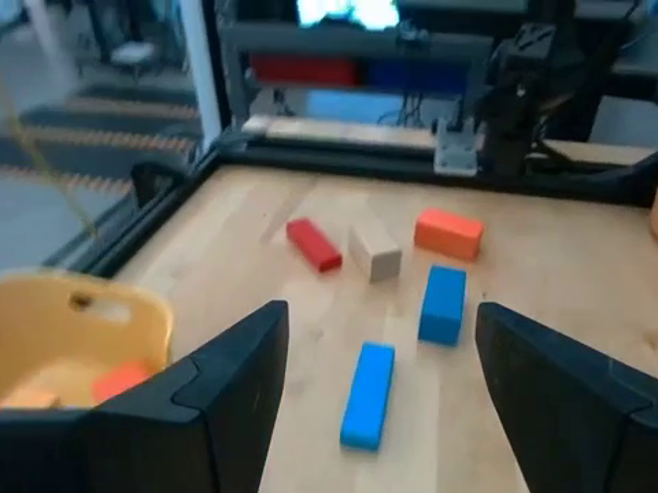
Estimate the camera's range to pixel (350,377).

321 mm

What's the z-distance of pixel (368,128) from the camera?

701 mm

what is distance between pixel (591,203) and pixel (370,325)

333 mm

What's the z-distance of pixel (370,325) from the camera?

361 mm

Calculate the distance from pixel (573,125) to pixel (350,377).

745 mm

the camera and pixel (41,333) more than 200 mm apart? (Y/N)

Y

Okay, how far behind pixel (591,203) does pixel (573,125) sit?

311 mm

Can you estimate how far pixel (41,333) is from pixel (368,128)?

530 mm

